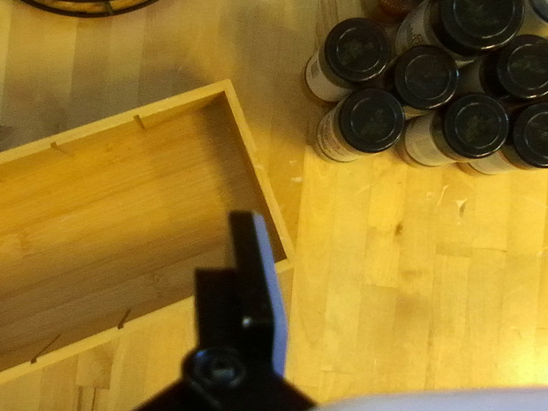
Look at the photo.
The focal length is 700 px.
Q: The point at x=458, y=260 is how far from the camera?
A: about 600 millimetres
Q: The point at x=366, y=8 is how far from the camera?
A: about 592 millimetres
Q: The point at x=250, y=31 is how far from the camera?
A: about 582 millimetres
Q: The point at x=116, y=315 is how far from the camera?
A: about 535 millimetres
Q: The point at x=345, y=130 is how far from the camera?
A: about 471 millimetres
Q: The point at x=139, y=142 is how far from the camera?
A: about 560 millimetres
